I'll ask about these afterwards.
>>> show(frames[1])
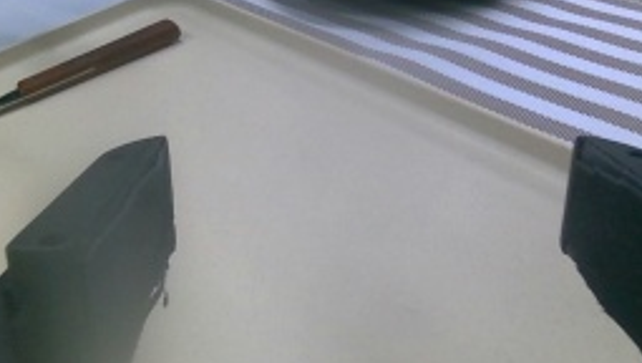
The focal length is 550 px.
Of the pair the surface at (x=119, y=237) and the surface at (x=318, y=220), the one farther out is the surface at (x=318, y=220).
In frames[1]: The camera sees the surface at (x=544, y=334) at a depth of 170 mm.
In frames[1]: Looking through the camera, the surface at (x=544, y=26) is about 308 mm away.
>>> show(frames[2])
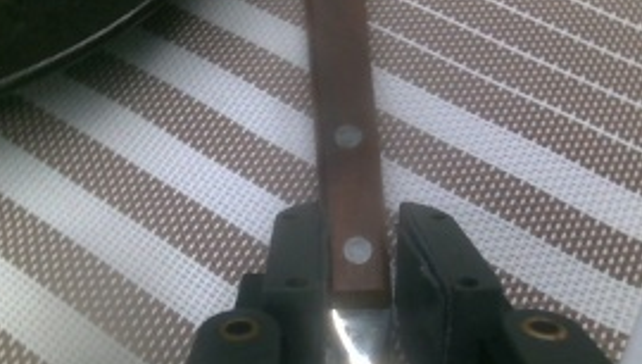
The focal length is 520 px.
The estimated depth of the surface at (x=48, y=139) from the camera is 125 mm.
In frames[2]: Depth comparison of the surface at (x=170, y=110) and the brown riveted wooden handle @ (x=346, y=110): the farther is the surface at (x=170, y=110).
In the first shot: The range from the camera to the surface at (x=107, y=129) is 276 mm.
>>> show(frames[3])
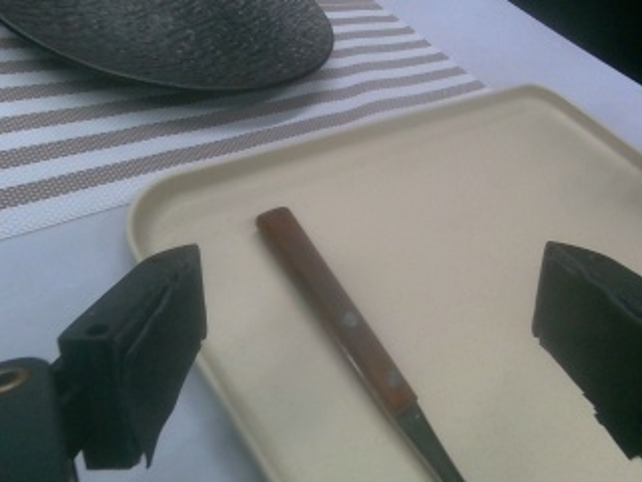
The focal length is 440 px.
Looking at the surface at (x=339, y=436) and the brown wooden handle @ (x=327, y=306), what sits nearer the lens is the surface at (x=339, y=436).
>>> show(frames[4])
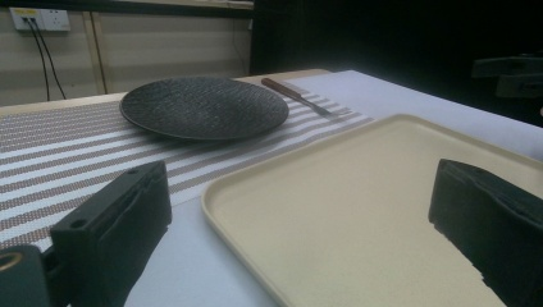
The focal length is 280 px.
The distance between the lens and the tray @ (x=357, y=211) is 243 mm.
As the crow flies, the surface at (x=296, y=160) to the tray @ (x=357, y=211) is 87 mm.
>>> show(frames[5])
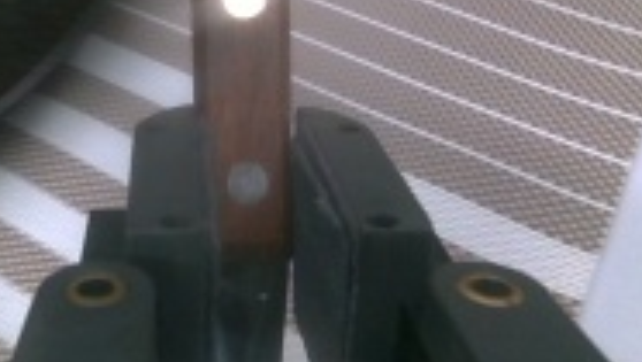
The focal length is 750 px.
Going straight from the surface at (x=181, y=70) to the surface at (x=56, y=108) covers 33 mm.
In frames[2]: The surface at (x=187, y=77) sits 134 mm from the camera.
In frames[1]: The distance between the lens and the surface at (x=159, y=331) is 187 mm.
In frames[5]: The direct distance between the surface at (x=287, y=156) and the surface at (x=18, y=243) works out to 101 mm.
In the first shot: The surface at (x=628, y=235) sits 80 mm from the camera.
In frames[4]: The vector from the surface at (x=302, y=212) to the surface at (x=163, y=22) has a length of 1508 mm.
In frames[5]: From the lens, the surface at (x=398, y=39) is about 198 mm away.
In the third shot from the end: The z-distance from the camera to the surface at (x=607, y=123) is 401 mm.
